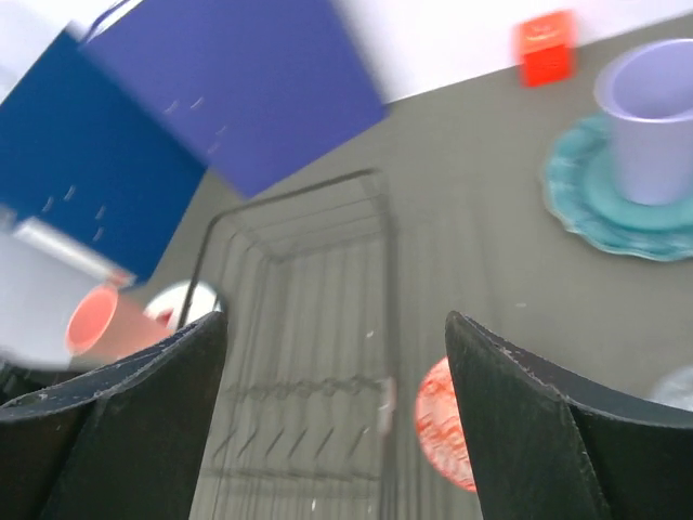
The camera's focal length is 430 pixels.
- What's the distance to the spot at pixel column 302, row 317 from the camera position? I need it in inches. No need to be exact.
= 22
- depth from camera for the spot at pixel column 622, row 359
I need it in inches. No need to be exact.
= 14
- How far from the camera would you say the spot at pixel column 327, row 217 is? I need it in inches. No need to be exact.
= 25
- Any idea how far the spot at pixel column 198, row 359 is from the spot at pixel column 616, row 197? I need it in inches. No need to be exact.
= 18
